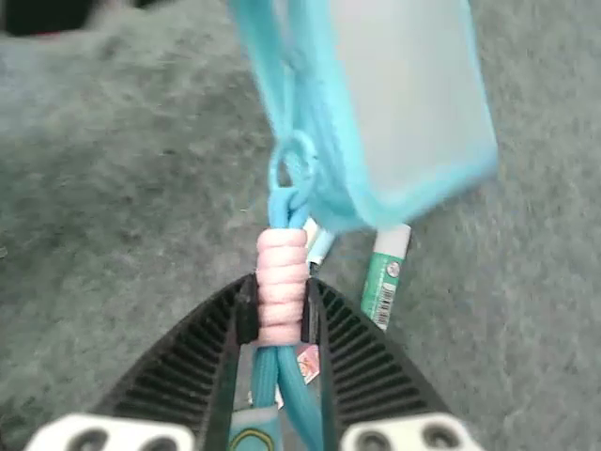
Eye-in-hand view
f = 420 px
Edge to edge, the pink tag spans 1.5 cm.
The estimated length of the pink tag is 3.6 cm.
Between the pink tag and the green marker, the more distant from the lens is the green marker.
